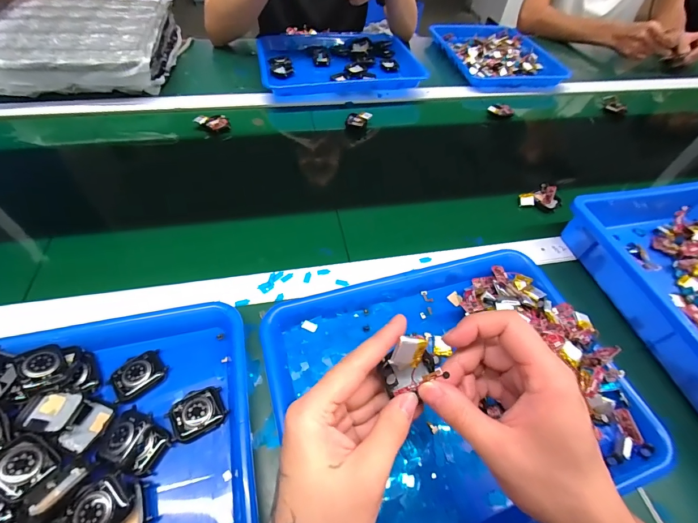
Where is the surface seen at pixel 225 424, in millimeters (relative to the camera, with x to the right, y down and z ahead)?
(-112, 147, 303)

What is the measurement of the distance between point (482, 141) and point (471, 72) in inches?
29.61

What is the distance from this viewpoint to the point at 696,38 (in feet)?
2.665

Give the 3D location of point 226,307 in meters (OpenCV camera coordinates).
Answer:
(-0.125, 0.047, 0.343)

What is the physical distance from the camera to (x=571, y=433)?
0.180 metres

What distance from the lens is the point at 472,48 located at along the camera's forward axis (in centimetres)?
79.5

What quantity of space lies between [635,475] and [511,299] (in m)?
0.178

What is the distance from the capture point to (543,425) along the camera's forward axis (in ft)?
0.604

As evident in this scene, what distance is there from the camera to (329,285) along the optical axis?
0.402 m

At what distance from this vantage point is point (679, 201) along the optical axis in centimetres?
48.0

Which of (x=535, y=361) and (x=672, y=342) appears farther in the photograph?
(x=672, y=342)

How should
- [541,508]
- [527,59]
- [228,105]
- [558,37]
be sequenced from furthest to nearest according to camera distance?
1. [558,37]
2. [527,59]
3. [228,105]
4. [541,508]

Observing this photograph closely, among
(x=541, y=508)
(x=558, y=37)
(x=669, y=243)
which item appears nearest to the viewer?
(x=541, y=508)

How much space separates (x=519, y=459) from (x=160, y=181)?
2.587m

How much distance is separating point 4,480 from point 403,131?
1764 mm

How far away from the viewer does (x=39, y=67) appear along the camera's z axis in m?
0.546

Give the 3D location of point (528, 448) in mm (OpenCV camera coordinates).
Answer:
(100, 104, 186)

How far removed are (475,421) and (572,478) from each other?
52 millimetres

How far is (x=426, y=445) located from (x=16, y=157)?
5.642 feet

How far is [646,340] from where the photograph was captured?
0.373 metres

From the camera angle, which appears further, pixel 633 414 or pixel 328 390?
pixel 633 414

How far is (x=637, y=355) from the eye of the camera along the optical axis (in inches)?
15.19
